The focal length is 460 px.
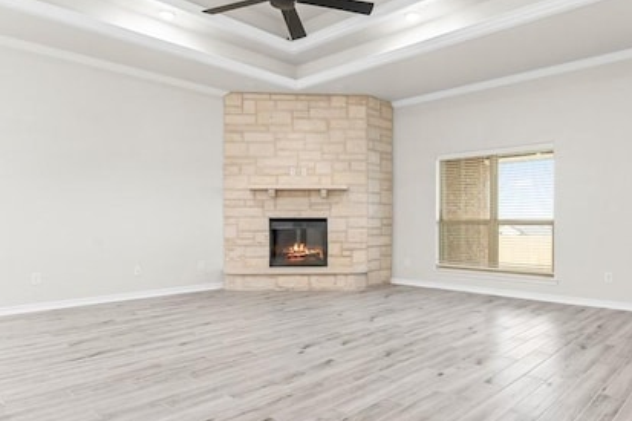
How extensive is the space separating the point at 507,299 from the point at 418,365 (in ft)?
9.46

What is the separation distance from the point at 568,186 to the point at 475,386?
354 centimetres

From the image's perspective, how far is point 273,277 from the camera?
257 inches

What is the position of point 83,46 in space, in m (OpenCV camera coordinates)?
(-2.42, -1.72, 5.21)

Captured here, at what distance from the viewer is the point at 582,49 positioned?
4.65 meters

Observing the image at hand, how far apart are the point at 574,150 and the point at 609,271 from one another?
143 cm

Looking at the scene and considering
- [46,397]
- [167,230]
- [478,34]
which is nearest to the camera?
[46,397]

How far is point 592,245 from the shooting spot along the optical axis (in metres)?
4.91

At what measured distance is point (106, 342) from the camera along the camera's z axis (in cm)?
388

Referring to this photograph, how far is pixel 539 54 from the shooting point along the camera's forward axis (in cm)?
480

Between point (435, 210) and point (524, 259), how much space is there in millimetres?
1415

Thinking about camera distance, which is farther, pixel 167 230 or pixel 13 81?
pixel 167 230

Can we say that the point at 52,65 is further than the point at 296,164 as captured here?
No

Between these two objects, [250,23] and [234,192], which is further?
[234,192]

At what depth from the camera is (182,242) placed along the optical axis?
6385 mm

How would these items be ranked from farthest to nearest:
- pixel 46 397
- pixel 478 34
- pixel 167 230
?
pixel 167 230, pixel 478 34, pixel 46 397

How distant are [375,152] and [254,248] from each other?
2.23 m

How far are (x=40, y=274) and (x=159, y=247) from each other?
4.32 ft

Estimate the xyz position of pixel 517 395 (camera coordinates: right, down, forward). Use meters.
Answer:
(1.11, 1.02, 2.41)

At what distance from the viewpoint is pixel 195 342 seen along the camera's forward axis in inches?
150

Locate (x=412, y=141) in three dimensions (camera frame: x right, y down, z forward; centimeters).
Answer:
(147, -103, 684)

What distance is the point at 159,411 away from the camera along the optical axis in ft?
8.05

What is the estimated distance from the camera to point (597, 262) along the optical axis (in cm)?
486
